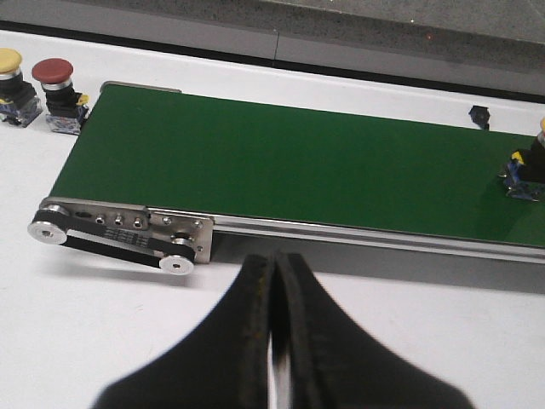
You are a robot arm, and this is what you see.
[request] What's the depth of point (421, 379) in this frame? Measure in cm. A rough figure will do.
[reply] 6
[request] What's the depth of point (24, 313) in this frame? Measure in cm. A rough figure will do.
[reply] 33
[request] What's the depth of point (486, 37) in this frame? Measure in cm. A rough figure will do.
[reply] 55
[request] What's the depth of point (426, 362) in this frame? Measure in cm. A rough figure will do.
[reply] 35
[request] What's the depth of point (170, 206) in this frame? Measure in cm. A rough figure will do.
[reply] 33
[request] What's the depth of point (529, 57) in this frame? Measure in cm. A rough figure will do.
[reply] 57
